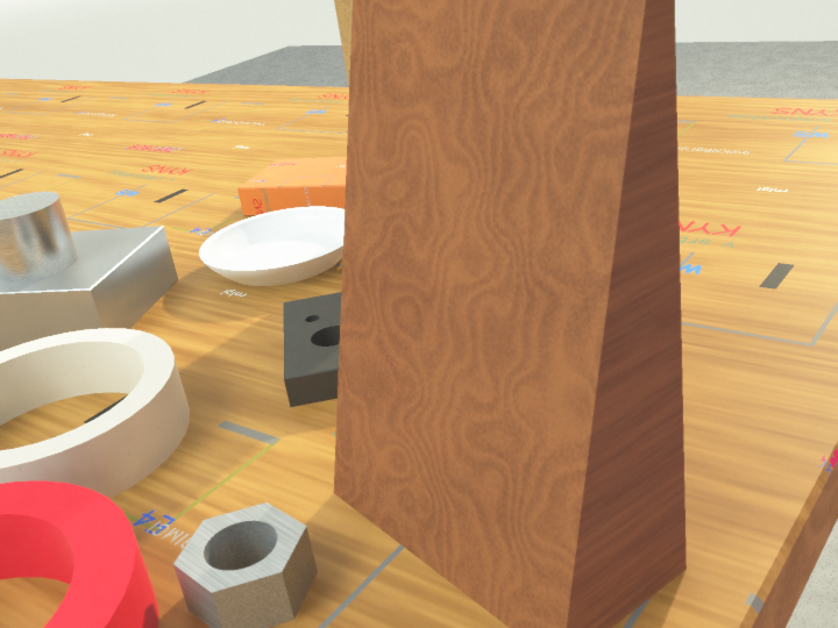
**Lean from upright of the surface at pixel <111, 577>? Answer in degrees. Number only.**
90

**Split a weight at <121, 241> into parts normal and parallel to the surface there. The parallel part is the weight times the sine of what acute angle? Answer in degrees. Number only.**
0

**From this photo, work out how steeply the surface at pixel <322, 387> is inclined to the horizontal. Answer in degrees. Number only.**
90

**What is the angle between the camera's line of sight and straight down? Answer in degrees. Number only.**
64

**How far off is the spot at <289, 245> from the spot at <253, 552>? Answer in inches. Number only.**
9.8

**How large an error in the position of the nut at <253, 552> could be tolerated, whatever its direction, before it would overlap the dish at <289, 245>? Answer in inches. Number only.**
7.4

